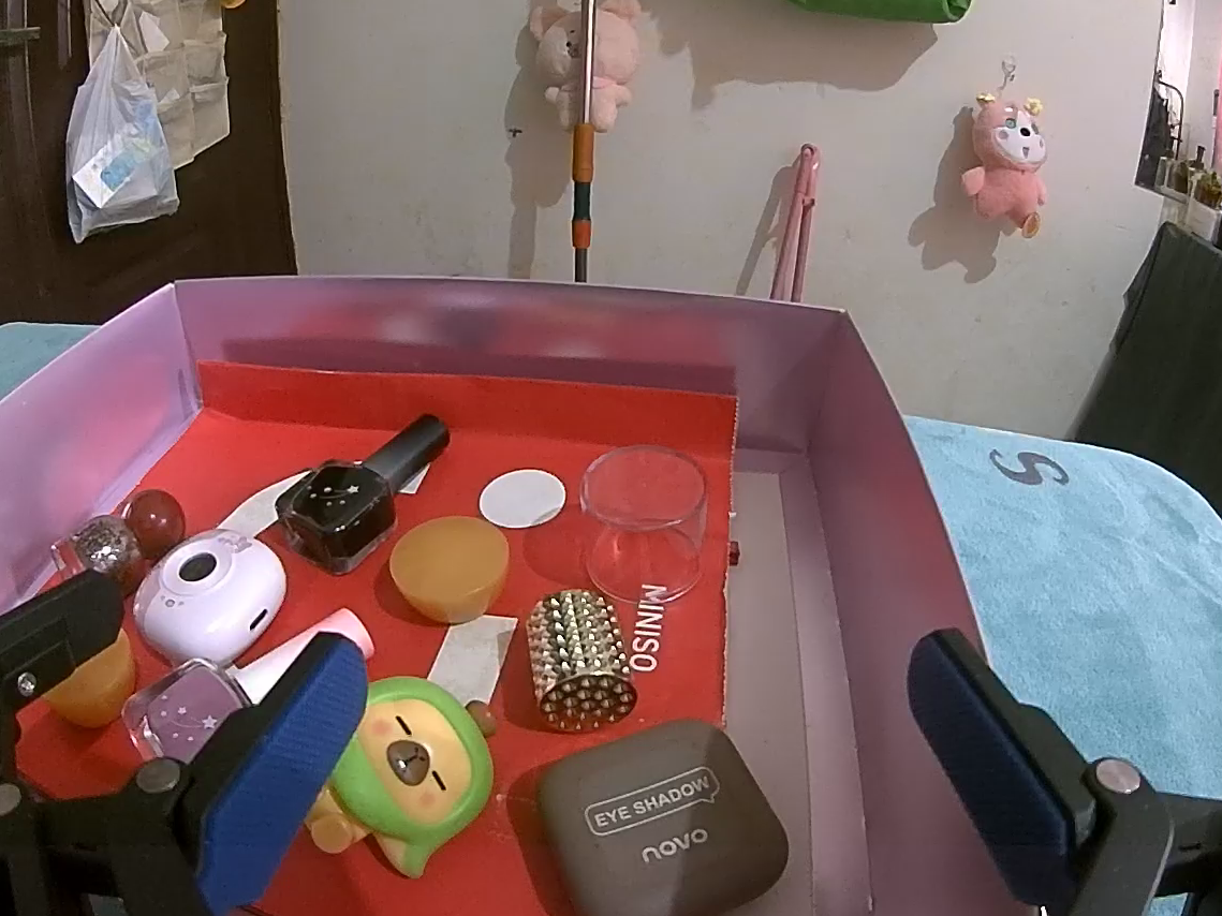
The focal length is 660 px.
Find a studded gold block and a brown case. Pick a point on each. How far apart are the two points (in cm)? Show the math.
Studded gold block: pixel (582, 675), depth ≈ 14.9 cm
Brown case: pixel (660, 824), depth ≈ 12.2 cm
Difference across the image ≈ 3.1 cm
Depth difference = 14.9 − 12.2 = 2.7 cm
Straight-line distance = √(difference across the image² + depth difference²) = √(3.1² + 2.7²) = 4.1 cm
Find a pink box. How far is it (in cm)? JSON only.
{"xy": [892, 902], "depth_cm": 11.3}
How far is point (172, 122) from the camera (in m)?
0.78
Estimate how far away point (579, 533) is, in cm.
22.6
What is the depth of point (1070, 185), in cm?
97.7
